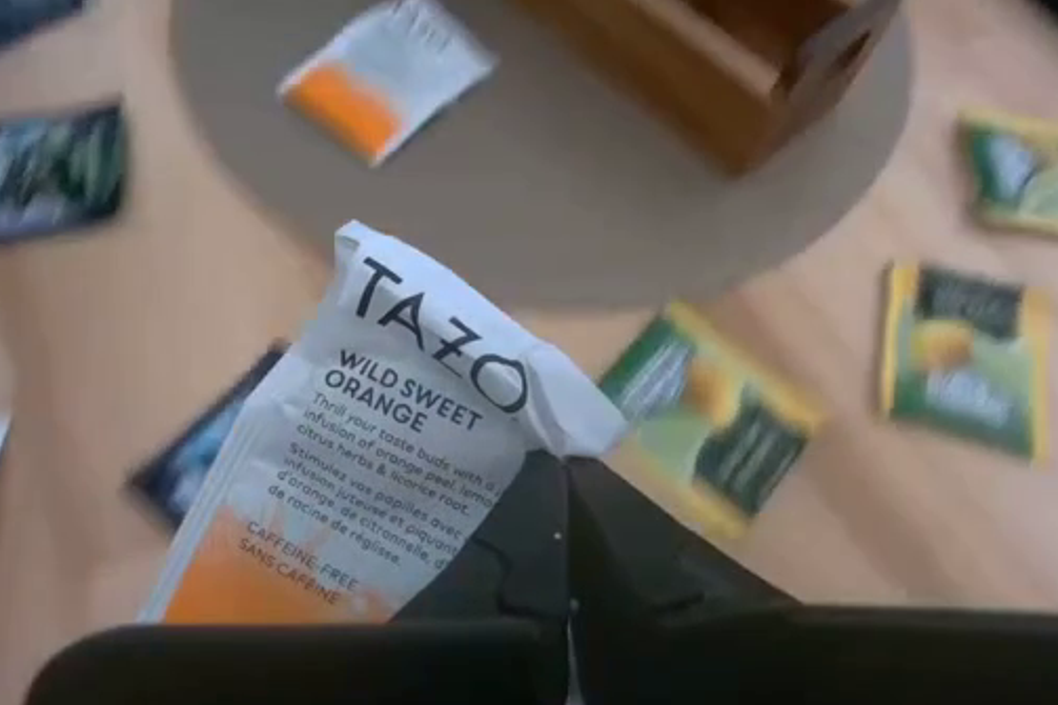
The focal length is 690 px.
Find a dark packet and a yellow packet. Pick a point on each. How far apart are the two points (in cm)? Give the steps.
Dark packet: pixel (36, 165), depth ≈ 29.8 cm
Yellow packet: pixel (968, 320), depth ≈ 28.1 cm
Gap in the image plane ≈ 40.5 cm
Depth gap = 29.8 − 28.1 = 1.7 cm
Straight-line distance = √(gap in the image plane² + depth gap²) = √(40.5² + 1.7²) = 40.5 cm
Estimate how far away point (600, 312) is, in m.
0.280
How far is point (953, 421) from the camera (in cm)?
26.3
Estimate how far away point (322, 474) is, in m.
0.114
